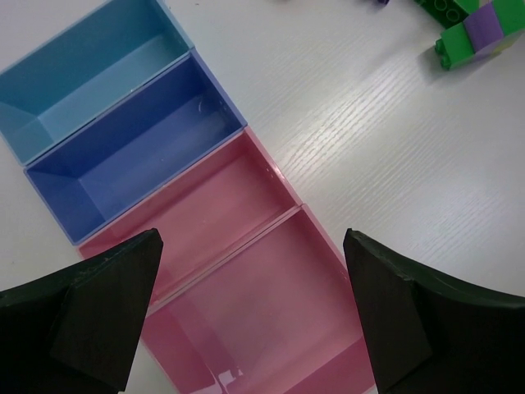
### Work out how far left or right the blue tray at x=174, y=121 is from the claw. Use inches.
Left 3.3 inches

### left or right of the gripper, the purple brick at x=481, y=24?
Right

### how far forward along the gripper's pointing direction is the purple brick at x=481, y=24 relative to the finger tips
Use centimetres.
20.6 centimetres

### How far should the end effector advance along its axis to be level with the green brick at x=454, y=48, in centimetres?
21.0 centimetres

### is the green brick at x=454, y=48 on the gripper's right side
Yes

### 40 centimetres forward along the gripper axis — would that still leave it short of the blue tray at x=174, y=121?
No

